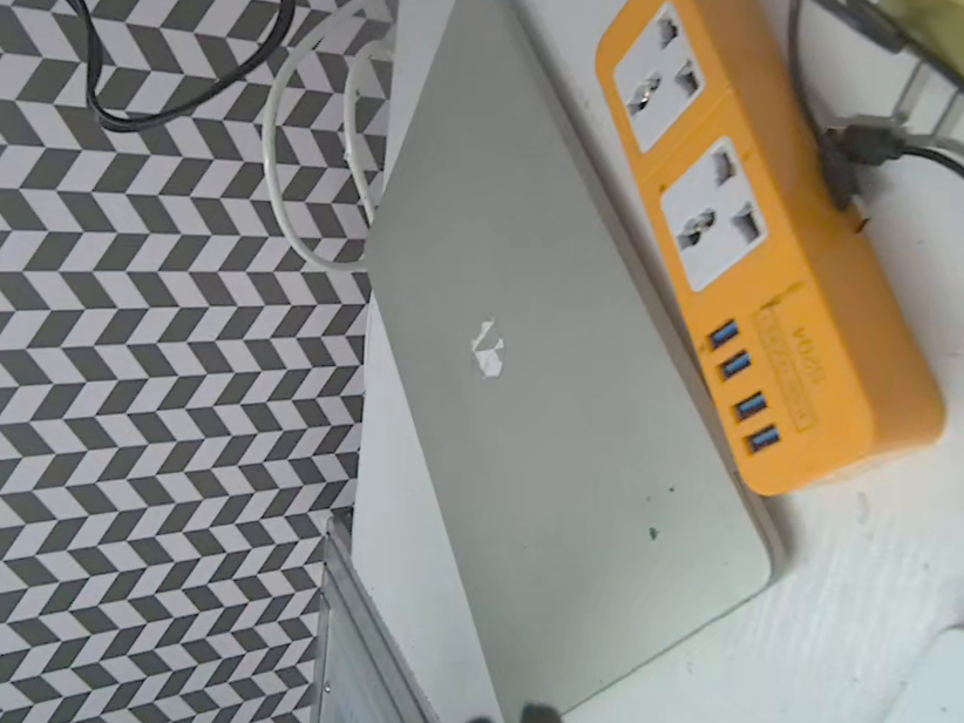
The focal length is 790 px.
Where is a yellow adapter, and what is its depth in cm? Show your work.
Pixel: (822, 385)
Opposite edges: (664, 253), (825, 190)
Apparent size = sqrt((825 - 664)^2 + (253 - 190)^2) = 173 px
Physical size: about 5.0 cm
Depth = focal length * physical size / apparent size = 790 * 5.0 / 173 = 22.8 cm
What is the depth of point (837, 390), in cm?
20.5
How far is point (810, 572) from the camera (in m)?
0.238
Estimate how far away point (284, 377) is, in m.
0.645
